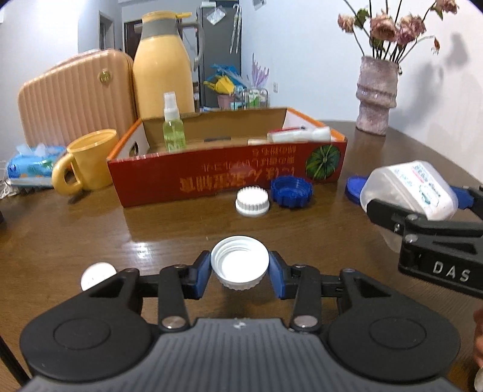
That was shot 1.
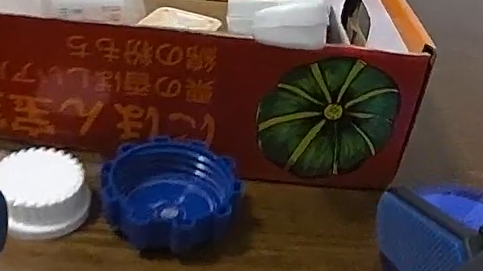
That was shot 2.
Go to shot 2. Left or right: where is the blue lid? left
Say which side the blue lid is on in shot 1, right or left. right
